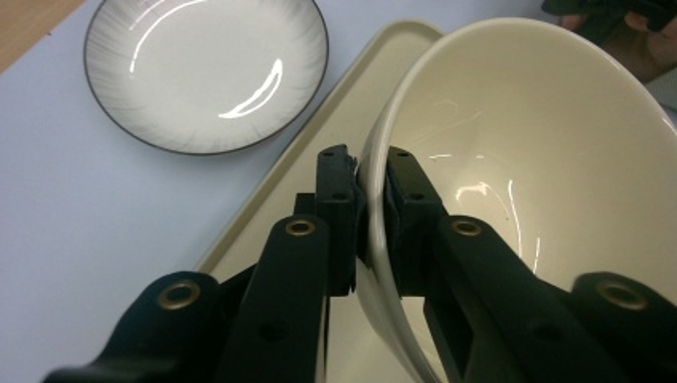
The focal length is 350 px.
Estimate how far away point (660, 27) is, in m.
0.21
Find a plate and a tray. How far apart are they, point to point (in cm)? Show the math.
Plate: pixel (205, 67), depth ~ 28.7 cm
Tray: pixel (363, 363), depth ~ 23.7 cm
Difference in the image plane ~ 25.5 cm
Depth difference = 28.7 - 23.7 = 5.0 cm
Distance = sqrt(difference in the image plane**2 + depth difference**2) = sqrt(25.5**2 + 5.0**2) = 26.0 cm
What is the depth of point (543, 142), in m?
0.13
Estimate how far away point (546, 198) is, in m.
0.13
